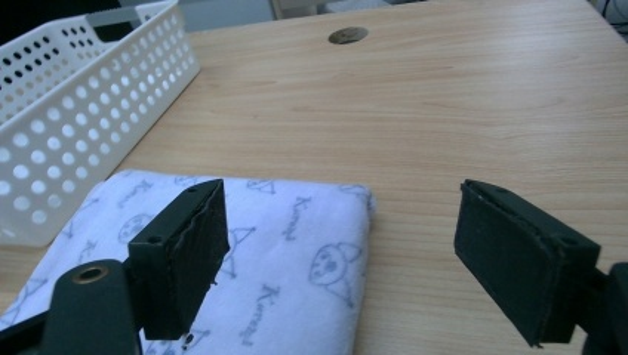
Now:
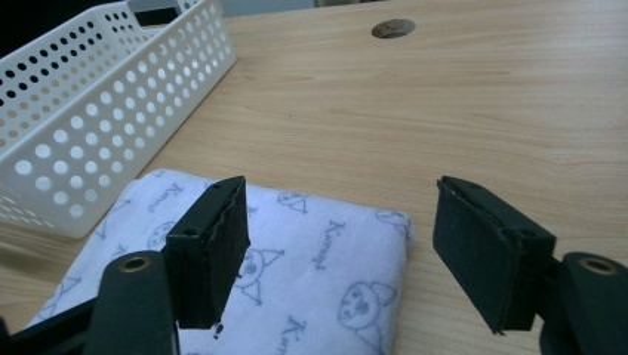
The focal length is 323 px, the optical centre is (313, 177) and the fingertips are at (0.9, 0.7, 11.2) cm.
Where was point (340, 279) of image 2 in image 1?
[310, 245]
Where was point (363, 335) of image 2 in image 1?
[333, 288]
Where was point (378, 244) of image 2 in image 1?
[342, 211]
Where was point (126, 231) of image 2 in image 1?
[95, 227]
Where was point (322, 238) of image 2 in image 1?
[290, 213]
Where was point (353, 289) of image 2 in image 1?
[321, 252]
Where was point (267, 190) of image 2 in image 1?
[236, 178]
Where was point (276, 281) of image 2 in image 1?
[249, 255]
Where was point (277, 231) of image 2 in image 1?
[248, 211]
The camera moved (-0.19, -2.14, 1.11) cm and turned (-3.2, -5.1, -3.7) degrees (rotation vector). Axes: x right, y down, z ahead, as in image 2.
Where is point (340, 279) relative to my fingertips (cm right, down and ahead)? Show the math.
In image 1: (310, 245)
Lens distortion: small
Corrected for the turn = (310, 245) rotated by (3.2, 5.1, 3.7) degrees = (335, 227)
Parallax in y = 227 - 279 = -52 px
Pixels from centre = 227 - 177 = 50 px
Depth = (focal length * move down - pixels from centre * move ahead) / parallax = (323 * (-2.14) - 50 * 1.11) / (-52) = (-691.22 - 55.5) / (-52) = -746.72 / (-52) = 14.4 cm
Right of the camera = (x - centre x) * depth / focal length = (340 - 313) * 14.4 / 323 = 1.2 cm
Down from the camera = (y - centre y) * depth / focal length = (279 - 177) * 14.4 / 323 = 4.5 cm
Offset = (right, down, depth) - fingertips = (1.2, 4.5, 14.4) - (0.9, 0.7, 11.2) = (0.3, 3.8, 3.2) cm
Between the fingers? no
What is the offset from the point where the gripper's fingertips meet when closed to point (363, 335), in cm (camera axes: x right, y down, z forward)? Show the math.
In image 1: (333, 288)
Lens distortion: small
Corrected for the turn = (333, 288) rotated by (3.2, 5.1, 3.7) degrees = (355, 271)
Parallax in y = 271 - 335 = -64 px
Pixels from centre = 271 - 177 = 94 px
Depth = (focal length * move down - pixels from centre * move ahead) / parallax = (323 * (-2.14) - 94 * 1.11) / (-64) = (-691.22 - 104.34) / (-64) = -795.56 / (-64) = 12.4 cm
Right of the camera = (x - centre x) * depth / focal length = (363 - 313) * 12.4 / 323 = 1.9 cm
Down from the camera = (y - centre y) * depth / focal length = (335 - 177) * 12.4 / 323 = 6.1 cm
Offset = (right, down, depth) - fingertips = (1.9, 6.1, 12.4) - (0.9, 0.7, 11.2) = (1.0, 5.4, 1.2) cm
Between the fingers? no
